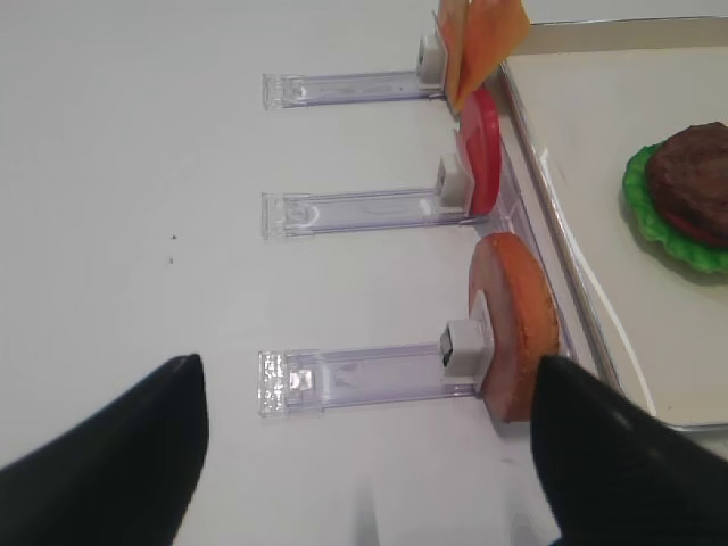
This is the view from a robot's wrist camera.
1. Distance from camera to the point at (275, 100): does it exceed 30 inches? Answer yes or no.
no
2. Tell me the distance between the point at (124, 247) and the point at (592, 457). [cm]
roughly 36.0 centimetres
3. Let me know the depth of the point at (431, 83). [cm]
roughly 47.6 centimetres
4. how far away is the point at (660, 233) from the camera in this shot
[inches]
roughly 14.5 inches
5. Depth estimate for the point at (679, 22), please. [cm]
roughly 50.4 centimetres
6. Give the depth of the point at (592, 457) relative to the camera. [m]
roughly 0.090 metres
